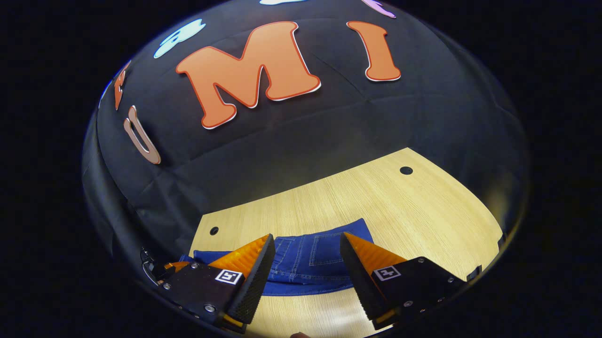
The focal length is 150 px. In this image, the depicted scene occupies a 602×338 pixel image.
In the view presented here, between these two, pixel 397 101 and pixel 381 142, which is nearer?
pixel 397 101

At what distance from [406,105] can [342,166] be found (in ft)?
1.229

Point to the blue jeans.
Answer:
[310,263]

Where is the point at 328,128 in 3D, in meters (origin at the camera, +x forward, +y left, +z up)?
(0.452, -0.098, 0.195)

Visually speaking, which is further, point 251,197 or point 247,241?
point 251,197

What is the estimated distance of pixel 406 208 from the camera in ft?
1.185

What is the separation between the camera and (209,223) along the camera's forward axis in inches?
24.11

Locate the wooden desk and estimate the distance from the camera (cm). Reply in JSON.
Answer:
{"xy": [329, 197], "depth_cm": 50.4}

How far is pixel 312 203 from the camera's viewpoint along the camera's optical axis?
0.506 metres

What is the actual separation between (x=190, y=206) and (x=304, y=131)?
69.4 cm

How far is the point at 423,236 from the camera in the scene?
0.885 feet

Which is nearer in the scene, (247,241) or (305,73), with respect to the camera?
(305,73)

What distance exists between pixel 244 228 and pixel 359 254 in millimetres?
493

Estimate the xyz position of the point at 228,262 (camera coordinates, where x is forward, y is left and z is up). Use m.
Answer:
(0.091, 0.050, -0.065)

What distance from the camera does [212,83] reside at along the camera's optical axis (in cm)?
29.1

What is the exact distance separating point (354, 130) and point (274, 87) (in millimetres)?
294

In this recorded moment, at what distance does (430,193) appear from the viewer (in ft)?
1.167

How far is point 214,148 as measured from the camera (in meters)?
0.454

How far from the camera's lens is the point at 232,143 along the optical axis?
45.3cm
